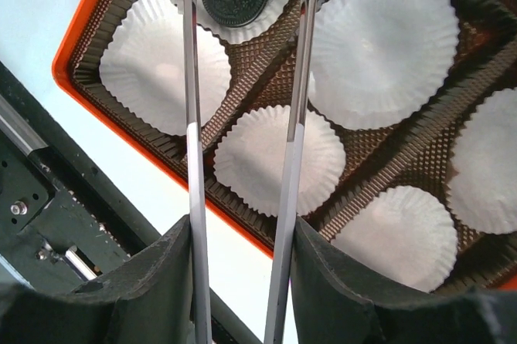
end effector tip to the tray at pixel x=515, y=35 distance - 17.6cm
